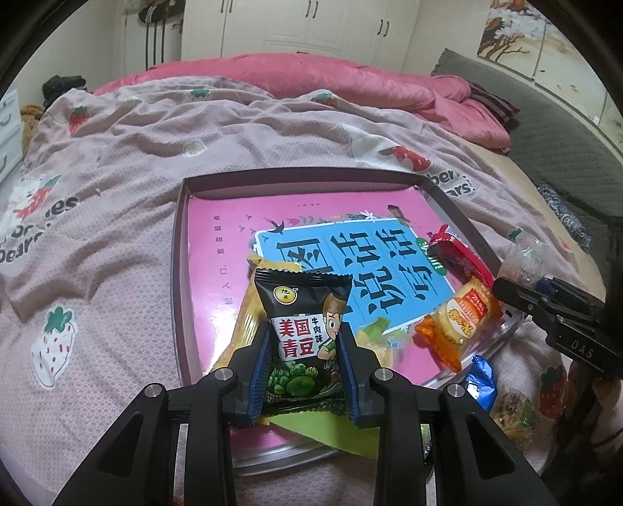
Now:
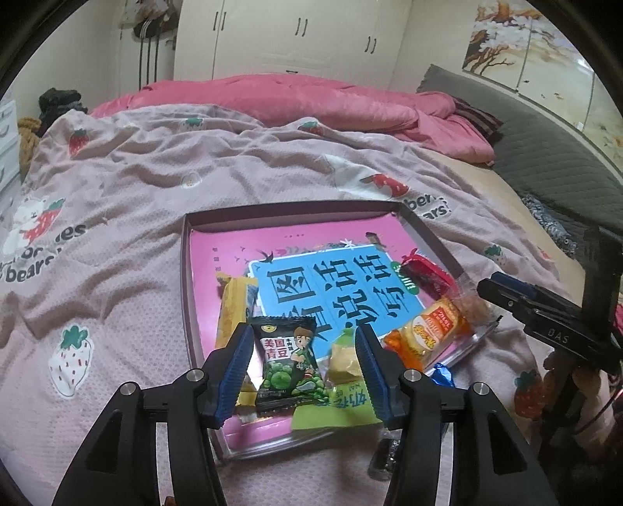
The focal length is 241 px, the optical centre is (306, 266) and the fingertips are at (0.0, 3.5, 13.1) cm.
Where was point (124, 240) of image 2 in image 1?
[116, 211]
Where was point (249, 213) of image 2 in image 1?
[257, 178]
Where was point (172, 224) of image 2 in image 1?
[169, 191]
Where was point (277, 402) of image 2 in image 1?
[290, 408]
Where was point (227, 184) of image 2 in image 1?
[234, 152]
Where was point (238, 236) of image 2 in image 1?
[243, 204]
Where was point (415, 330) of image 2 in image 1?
[450, 315]
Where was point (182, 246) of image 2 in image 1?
[178, 212]
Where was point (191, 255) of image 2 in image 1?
[189, 224]
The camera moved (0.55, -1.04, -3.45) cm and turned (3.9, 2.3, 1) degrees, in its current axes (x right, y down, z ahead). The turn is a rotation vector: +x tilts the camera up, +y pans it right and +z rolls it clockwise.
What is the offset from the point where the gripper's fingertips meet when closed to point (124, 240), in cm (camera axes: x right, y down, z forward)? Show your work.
Same point in image 1: (116, 211)
Lens distortion: too large to triangulate
Depth by eye: about 20.3 cm
Right of the camera: about -19.5 cm
Down from the camera: about -2.8 cm
Offset = (right, down, depth) - fingertips = (-19.5, -2.8, 20.3) - (0.0, 3.5, 13.1) = (-19.5, -6.3, 7.2) cm
Between the fingers? no
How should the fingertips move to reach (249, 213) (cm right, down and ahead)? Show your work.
Same point in image 1: (257, 178)
Lens distortion: too large to triangulate
Depth by eye: about 25.8 cm
Right of the camera: about -6.3 cm
Down from the camera: about -5.9 cm
Offset = (right, down, depth) - fingertips = (-6.3, -5.9, 25.8) - (0.0, 3.5, 13.1) = (-6.3, -9.4, 12.7) cm
Between the fingers? no
